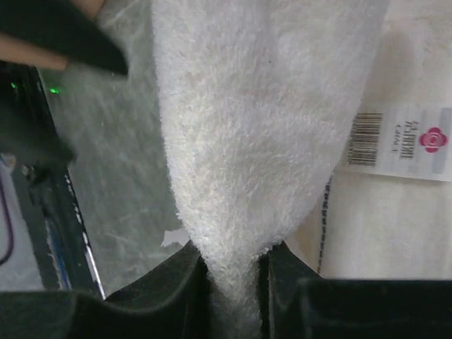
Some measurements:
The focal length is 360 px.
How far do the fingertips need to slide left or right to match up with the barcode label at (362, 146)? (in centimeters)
right 5.6cm
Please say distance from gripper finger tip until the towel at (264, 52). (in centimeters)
about 7.2cm
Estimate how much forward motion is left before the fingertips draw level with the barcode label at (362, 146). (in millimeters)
about 42mm
